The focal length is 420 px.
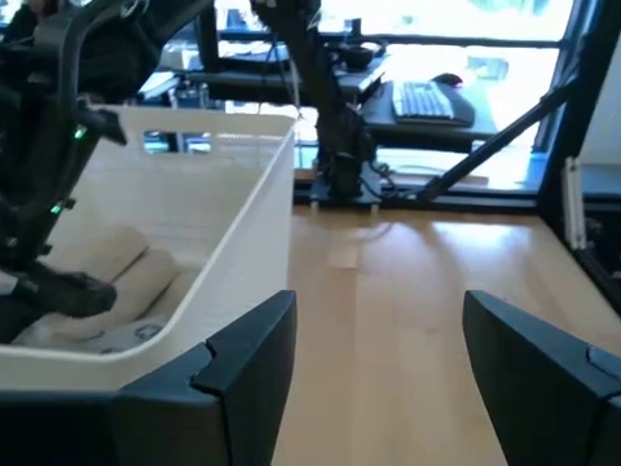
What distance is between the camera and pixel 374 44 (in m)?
1.31

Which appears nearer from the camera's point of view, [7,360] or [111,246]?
[7,360]

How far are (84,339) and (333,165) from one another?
48.6 centimetres

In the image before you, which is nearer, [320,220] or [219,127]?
[219,127]

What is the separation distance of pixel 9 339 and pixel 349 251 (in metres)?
0.43

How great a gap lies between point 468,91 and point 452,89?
0.181 ft

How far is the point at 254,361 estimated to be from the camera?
0.233 feet

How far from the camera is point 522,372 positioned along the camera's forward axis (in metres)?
0.07

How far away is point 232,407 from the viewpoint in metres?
0.06

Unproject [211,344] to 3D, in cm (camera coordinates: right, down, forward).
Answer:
(-1.7, 2.0, 7.5)

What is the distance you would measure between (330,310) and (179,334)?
1.174 feet

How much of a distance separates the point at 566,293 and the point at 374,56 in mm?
936

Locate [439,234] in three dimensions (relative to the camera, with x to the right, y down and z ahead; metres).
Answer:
(0.213, 0.003, 0.684)

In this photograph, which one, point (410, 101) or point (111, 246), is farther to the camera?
point (410, 101)

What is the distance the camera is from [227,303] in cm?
24.5

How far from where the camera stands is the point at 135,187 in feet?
1.75

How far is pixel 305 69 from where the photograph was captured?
58.6 centimetres

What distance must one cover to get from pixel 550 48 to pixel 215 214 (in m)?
3.49

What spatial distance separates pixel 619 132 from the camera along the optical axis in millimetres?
2971

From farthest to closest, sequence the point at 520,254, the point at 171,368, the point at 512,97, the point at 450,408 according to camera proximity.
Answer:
the point at 512,97 → the point at 520,254 → the point at 450,408 → the point at 171,368

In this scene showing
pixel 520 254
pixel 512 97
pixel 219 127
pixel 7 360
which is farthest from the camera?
pixel 512 97

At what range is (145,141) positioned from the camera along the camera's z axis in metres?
0.51

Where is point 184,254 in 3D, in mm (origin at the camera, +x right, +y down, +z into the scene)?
(-167, 28, 566)
